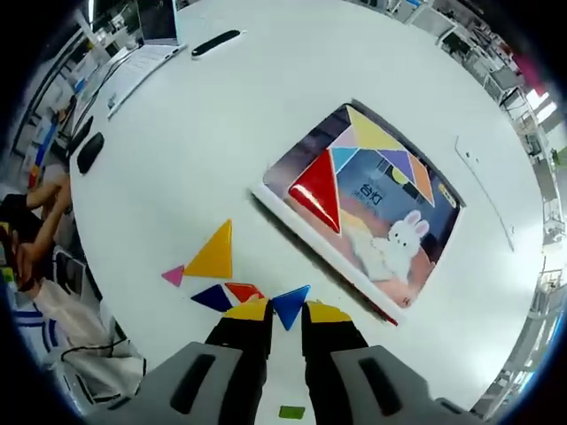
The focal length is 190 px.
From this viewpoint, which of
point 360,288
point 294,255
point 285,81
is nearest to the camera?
point 360,288

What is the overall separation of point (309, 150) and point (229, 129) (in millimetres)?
104

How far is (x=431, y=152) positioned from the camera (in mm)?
194

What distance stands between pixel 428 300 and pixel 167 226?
1.052 ft

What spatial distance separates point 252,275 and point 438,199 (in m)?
0.220

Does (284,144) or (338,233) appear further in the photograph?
(284,144)

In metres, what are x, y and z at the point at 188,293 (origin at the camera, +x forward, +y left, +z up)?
(0.170, 0.107, -0.087)

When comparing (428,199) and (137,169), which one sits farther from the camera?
(137,169)

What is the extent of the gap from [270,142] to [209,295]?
0.178m

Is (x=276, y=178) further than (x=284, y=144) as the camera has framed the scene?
No

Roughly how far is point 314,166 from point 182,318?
21.8 cm

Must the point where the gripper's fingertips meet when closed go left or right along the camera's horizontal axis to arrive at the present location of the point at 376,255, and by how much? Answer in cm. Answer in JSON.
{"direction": "right", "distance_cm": 6.9}

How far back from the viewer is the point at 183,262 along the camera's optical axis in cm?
17.7

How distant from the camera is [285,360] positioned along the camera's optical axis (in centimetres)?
15.4

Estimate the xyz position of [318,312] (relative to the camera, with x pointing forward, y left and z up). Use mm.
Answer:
(89, -17, -53)

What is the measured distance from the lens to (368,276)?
14.9cm

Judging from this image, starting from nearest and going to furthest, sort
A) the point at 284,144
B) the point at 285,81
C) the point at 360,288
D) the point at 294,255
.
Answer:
1. the point at 360,288
2. the point at 294,255
3. the point at 284,144
4. the point at 285,81

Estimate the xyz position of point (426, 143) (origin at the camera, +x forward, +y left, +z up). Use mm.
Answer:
(197, -197, 99)

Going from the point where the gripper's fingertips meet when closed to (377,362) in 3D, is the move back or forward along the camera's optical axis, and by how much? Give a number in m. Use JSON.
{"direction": "back", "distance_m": 0.082}

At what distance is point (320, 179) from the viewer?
169 millimetres

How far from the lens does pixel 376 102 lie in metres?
0.210

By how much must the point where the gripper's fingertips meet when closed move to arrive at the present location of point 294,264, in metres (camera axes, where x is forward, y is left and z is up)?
(0.047, 0.004, 0.007)

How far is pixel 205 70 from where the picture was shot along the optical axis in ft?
0.774

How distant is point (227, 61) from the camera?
23.8cm

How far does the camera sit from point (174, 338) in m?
0.158

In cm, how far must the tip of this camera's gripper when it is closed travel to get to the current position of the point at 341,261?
4.7

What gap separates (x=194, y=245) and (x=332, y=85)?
27.4 centimetres
